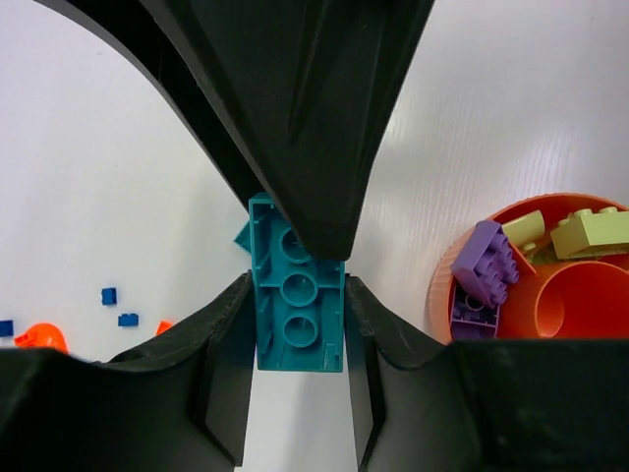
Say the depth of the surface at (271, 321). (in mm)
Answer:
137 mm
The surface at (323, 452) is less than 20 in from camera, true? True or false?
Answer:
True
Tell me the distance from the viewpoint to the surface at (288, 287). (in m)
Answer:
0.13 m
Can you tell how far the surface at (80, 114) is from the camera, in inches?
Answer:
15 in
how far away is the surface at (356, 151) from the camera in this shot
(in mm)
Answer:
97 mm
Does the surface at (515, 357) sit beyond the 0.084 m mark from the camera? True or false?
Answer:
False
